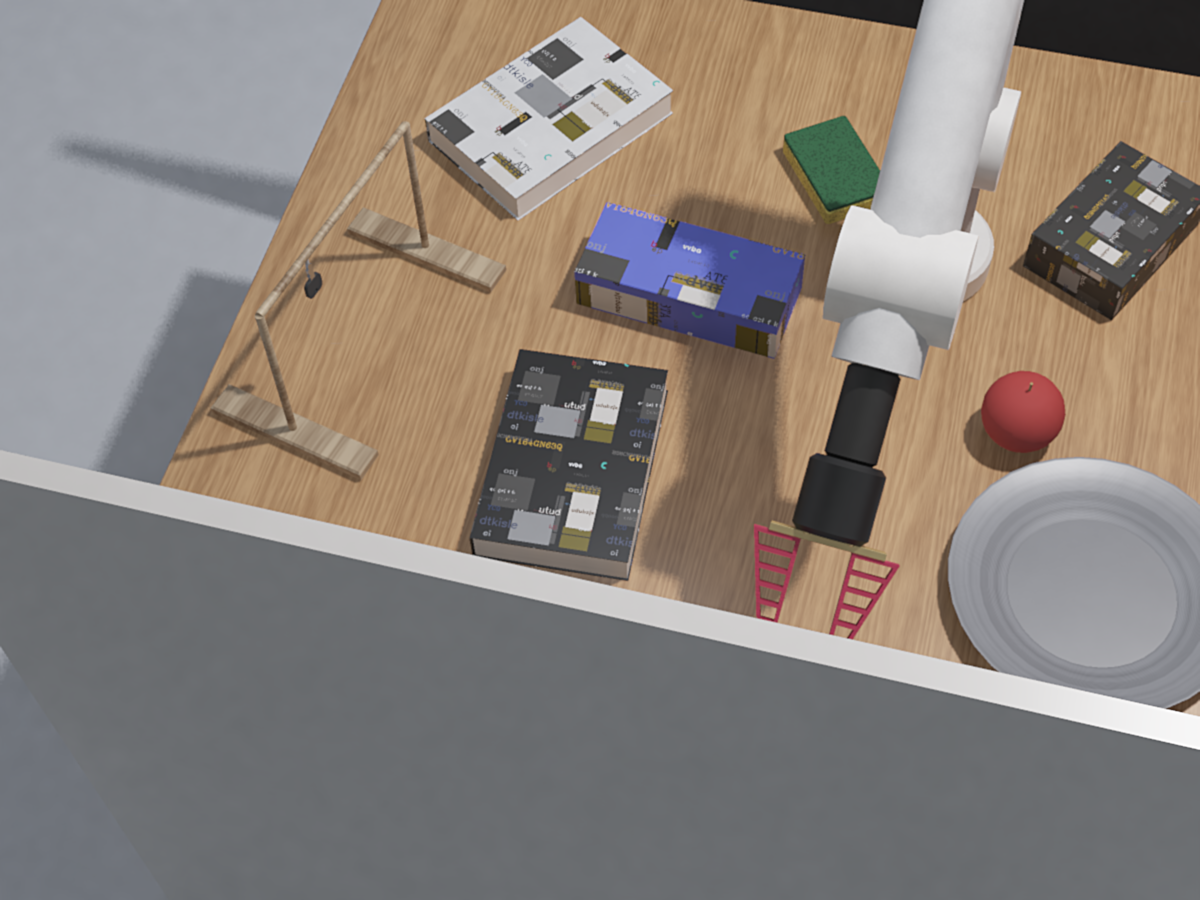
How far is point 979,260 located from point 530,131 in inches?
17.89

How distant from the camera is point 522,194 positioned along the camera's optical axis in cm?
179.0

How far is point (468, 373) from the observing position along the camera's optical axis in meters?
1.715

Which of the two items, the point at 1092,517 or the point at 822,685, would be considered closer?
the point at 822,685

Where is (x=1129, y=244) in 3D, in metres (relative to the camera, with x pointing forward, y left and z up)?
(1.713, -0.488, 0.189)

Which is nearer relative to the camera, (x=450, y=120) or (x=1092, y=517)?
(x=1092, y=517)

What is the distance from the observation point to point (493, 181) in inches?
71.12

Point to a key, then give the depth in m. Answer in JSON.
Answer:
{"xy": [312, 282], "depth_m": 1.588}

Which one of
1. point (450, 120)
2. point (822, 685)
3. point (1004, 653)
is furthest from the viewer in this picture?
point (450, 120)

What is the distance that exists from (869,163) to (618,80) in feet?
0.873

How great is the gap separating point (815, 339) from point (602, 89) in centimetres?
35.0

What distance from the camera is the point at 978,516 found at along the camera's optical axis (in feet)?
5.239

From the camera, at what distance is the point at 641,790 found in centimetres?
134.4

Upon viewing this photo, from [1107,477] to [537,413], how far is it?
501 mm

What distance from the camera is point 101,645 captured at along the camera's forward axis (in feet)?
4.544

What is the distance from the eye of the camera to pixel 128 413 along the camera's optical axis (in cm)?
258.5

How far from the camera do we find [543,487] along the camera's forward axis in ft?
5.276

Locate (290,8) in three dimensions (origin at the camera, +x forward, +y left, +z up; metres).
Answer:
(3.002, 0.500, 0.713)
